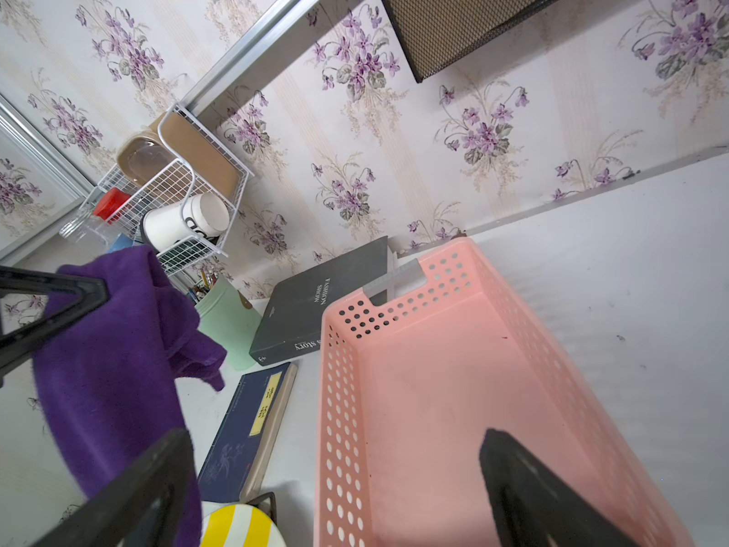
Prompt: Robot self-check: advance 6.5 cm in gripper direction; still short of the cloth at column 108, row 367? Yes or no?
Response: Yes

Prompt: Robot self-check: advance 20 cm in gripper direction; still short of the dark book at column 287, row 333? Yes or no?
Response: Yes

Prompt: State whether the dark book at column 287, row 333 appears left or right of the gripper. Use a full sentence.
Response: Relative to the end effector, the dark book at column 287, row 333 falls on the left.

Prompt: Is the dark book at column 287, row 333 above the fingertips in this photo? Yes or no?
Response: Yes.

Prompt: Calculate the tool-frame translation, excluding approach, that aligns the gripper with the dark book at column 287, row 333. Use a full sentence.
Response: To center the dark book at column 287, row 333 on the tool axis, the gripper moves 7.8 cm to the left and 23.5 cm down.

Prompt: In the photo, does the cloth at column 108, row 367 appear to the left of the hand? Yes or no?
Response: Yes

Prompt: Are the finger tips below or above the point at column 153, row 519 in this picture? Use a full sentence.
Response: The finger tips appear above the point at column 153, row 519 in the picture.

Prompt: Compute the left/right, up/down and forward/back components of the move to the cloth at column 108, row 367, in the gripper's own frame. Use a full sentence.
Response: In gripper coordinates, the offset from the fingertips to the cloth at column 108, row 367 is 14.4 cm to the left, 5.1 cm down and 8.6 cm forward.

